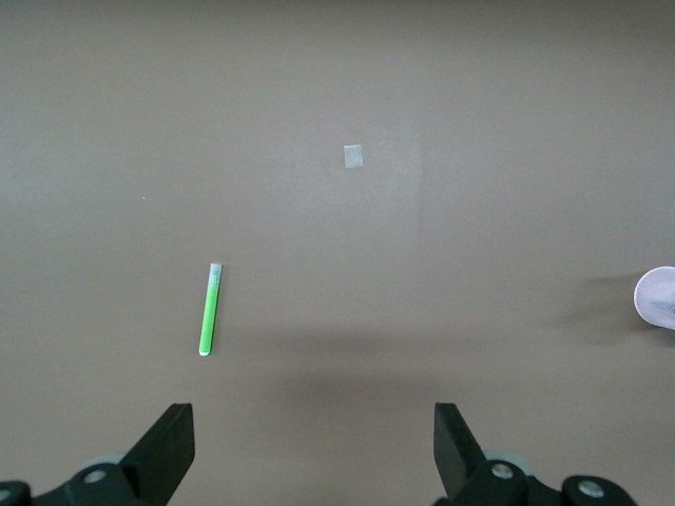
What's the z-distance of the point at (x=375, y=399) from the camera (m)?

About 0.57 meters

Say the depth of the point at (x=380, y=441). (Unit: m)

About 0.57 meters

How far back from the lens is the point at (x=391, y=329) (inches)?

About 22 inches

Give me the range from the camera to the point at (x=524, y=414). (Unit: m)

About 0.56 meters

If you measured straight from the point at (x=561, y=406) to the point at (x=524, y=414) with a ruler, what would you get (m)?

About 0.05 meters

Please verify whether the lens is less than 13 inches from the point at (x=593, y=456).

No

